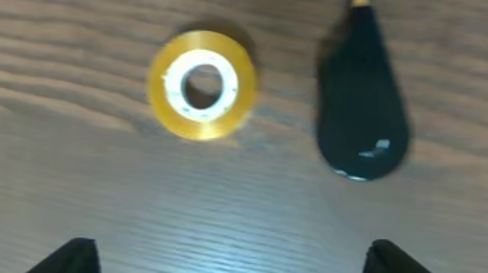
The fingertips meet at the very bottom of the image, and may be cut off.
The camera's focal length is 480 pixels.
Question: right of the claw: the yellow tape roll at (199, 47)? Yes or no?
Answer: no

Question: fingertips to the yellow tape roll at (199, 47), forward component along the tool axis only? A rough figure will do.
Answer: The yellow tape roll at (199, 47) is 6in ahead.

